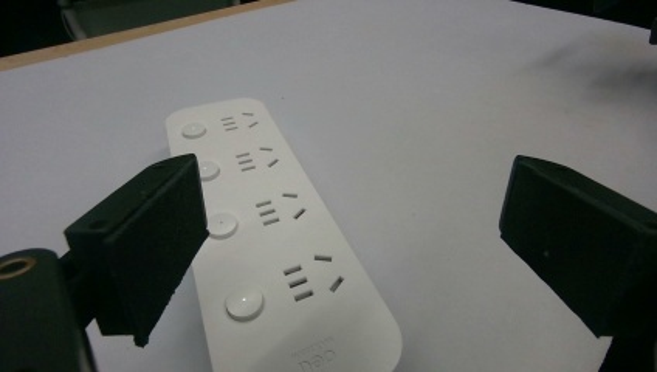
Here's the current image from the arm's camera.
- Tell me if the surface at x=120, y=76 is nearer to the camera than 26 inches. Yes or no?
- yes
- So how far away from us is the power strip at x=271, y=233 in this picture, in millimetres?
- 159 millimetres
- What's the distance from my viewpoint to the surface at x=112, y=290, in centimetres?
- 6.2 centimetres
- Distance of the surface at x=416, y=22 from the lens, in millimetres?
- 480 millimetres
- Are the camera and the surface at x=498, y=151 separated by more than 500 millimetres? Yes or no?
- no
